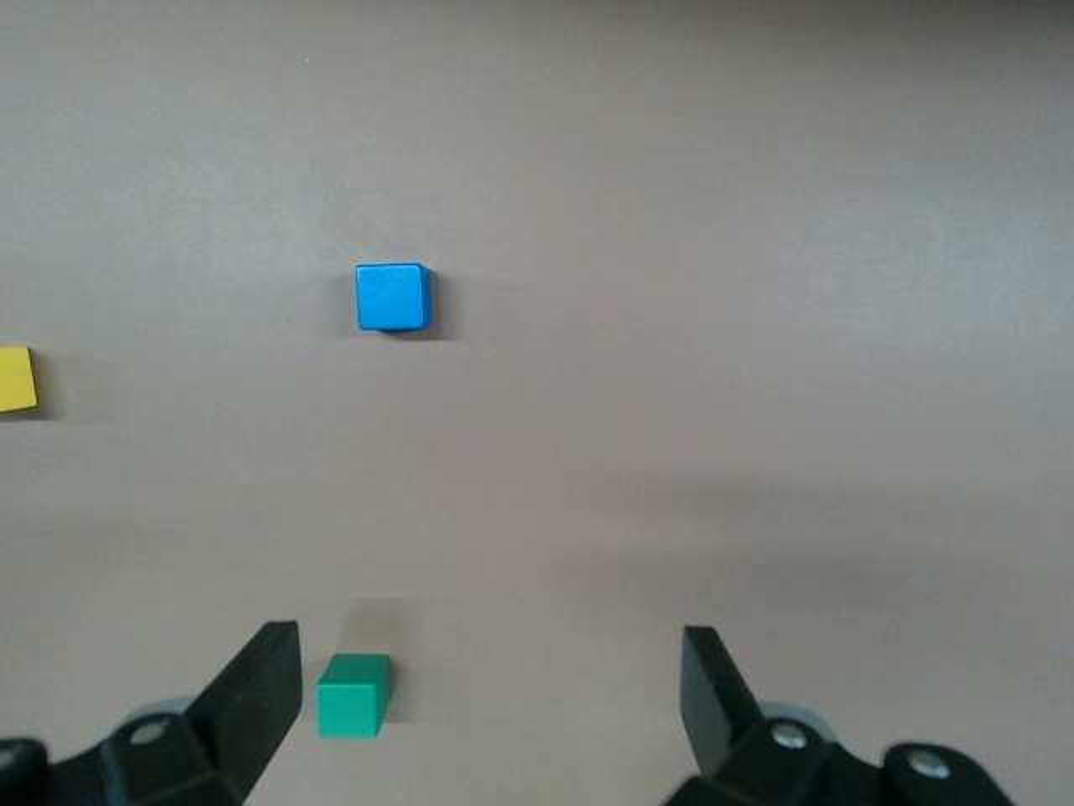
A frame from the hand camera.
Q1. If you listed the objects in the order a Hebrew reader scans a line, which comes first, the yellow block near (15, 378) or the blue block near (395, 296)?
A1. the blue block

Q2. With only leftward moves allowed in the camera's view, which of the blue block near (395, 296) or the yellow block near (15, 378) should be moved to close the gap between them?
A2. the blue block

